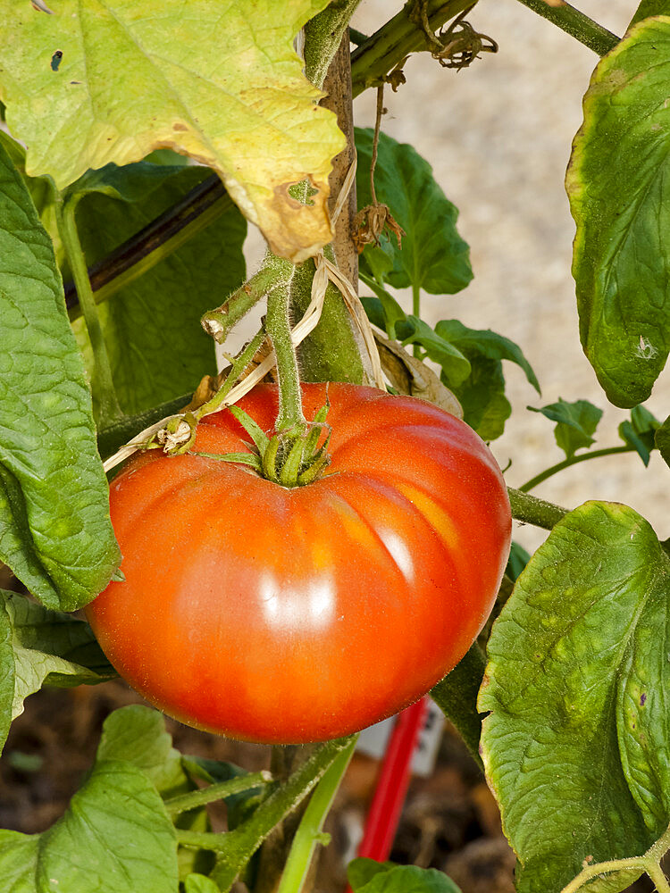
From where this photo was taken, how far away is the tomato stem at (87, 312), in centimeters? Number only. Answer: 42.1
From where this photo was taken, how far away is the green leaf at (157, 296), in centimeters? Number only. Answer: 47.7
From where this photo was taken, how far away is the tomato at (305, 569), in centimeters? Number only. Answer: 32.7
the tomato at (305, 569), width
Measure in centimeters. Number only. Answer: 9.2
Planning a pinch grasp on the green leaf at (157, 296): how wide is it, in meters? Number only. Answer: 0.054
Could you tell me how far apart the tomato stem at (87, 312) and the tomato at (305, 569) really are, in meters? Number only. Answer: 0.128
